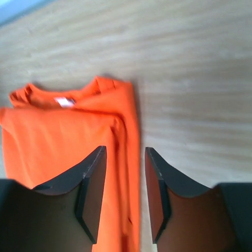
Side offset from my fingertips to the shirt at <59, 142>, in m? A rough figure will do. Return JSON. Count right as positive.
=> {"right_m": -0.08}
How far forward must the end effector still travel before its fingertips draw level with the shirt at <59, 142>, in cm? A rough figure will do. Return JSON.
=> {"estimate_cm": 6}
